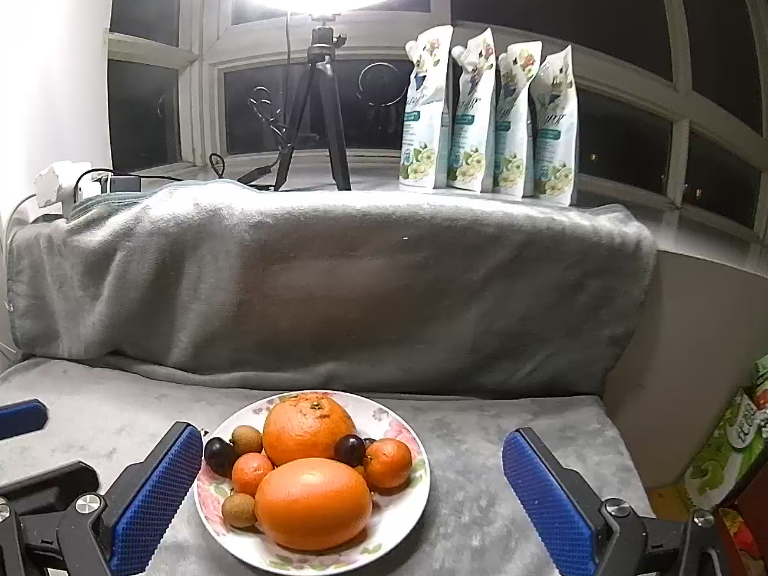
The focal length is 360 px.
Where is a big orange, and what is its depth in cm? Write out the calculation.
Pixel: (306, 424)
Edge pixels: (262, 433), (351, 420)
Size in pixels = sqrt((351 - 262)^2 + (433 - 420)^2) = 90 px
True size: about 7.0 cm
Depth = focal length * true size / size in pixels = 360 * 7.0 / 90 = 28.0 cm
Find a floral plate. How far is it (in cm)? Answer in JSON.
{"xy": [395, 514], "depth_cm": 22.9}
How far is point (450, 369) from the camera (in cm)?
35.8
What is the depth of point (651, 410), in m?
0.371
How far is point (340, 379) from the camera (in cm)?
38.4
